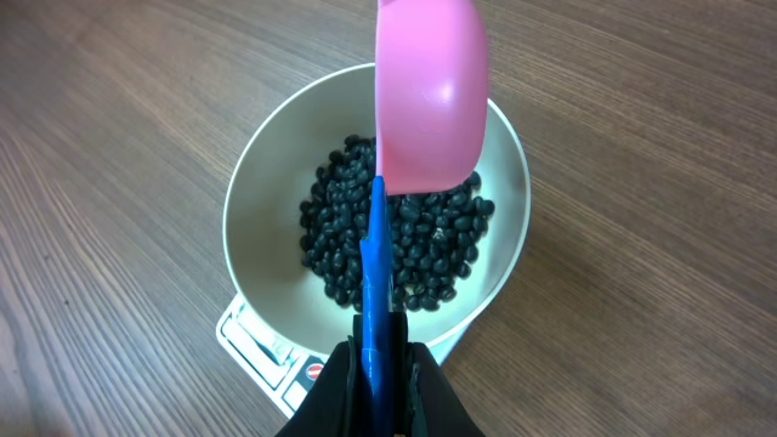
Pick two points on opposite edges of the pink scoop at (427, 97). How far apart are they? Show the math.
Actual span ≈ 3.5 cm
Opposite edges: (376, 97), (487, 97)
Apparent span = 487 − 376 = 111 px
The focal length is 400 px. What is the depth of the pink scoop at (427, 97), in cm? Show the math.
Depth = focal length × actual span / apparent span = 400 × 3.5 / 111 = 12.6 cm
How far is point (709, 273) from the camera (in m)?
0.244
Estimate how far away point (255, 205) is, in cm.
24.5
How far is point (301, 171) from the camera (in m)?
0.272
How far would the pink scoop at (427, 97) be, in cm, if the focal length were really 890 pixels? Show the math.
Depth = focal length × actual span / apparent span = 890 × 3.5 / 111 = 28.1 cm
